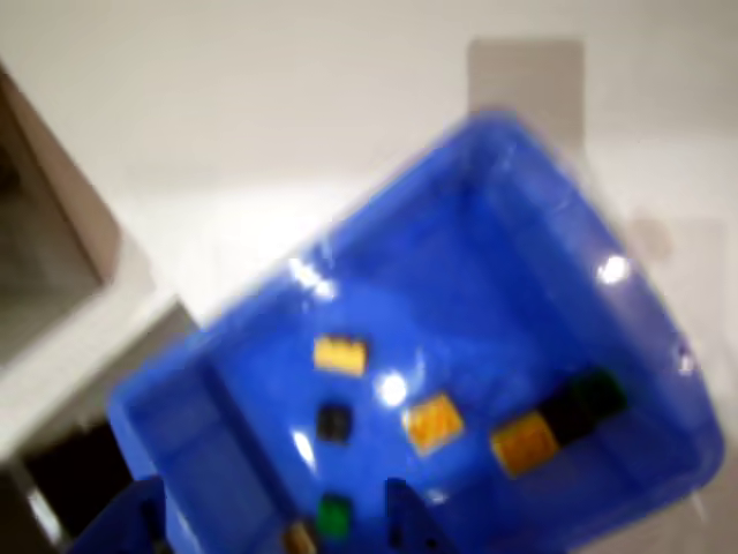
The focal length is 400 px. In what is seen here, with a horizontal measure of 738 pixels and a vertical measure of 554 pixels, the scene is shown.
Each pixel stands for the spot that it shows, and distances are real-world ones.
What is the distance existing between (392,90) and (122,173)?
179 millimetres

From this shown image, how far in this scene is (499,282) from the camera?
0.21 m

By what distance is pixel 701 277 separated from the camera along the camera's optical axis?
7.44 inches

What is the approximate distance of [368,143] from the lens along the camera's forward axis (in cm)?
21.8

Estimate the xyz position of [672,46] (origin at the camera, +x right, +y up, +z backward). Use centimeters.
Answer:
(14.0, 10.8, -18.0)

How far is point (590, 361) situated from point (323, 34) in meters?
0.22

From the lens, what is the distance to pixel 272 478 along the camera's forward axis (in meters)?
0.26

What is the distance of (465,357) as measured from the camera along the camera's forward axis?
0.22 meters

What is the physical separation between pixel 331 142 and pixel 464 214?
0.08 metres

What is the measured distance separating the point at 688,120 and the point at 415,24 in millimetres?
138

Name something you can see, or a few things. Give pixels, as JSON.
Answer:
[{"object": "bin", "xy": [541, 242]}]

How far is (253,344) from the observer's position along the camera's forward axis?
9.81 inches

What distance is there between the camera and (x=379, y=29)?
0.21 m

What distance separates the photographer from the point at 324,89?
0.22 metres

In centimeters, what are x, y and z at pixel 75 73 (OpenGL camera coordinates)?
(-19.0, 13.6, -25.8)
